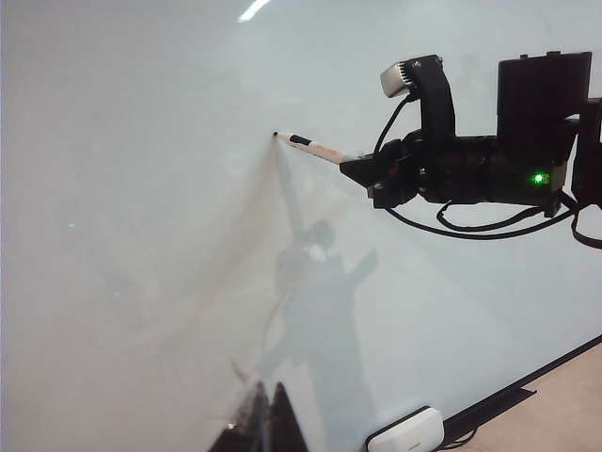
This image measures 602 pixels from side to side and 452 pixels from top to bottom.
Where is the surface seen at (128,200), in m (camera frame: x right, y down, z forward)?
(-0.195, -0.029, 0.462)

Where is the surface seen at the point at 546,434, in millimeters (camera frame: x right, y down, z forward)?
(815, 711, 1467)

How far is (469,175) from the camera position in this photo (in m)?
0.359

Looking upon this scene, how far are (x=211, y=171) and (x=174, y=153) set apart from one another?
0.145 ft

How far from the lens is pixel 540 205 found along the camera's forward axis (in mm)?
333

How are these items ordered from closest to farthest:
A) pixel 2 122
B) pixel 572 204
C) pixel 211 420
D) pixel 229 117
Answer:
pixel 572 204 → pixel 2 122 → pixel 229 117 → pixel 211 420

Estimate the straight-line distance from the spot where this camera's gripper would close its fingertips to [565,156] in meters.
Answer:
0.308

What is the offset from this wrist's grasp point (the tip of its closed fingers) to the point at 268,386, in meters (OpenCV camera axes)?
(-0.045, 0.174, 0.473)

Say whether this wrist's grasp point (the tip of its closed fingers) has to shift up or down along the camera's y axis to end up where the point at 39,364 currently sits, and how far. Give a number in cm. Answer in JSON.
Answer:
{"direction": "down", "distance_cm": 10.8}

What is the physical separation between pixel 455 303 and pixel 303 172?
0.335 metres

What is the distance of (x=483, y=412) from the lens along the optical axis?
0.718 metres

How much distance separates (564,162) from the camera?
1.043ft

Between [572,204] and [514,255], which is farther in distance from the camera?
[514,255]

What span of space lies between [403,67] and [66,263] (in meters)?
0.385

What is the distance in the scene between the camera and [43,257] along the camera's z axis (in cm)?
43.9

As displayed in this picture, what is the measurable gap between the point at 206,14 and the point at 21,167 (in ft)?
0.802

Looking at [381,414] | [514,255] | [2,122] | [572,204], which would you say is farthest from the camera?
[514,255]

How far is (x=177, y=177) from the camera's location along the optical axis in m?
0.478

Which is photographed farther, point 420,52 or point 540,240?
point 540,240

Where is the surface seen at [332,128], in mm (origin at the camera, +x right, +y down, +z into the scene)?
(30, -125, 543)

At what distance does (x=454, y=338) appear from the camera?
688mm

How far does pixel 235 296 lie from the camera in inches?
20.82

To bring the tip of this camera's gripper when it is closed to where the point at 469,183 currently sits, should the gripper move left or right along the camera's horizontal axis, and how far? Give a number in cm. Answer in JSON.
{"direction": "right", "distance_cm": 14.5}

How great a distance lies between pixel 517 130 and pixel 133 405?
1.612 feet

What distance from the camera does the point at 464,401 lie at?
719mm

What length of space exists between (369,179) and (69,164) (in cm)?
30.1

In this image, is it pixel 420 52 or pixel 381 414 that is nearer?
pixel 420 52
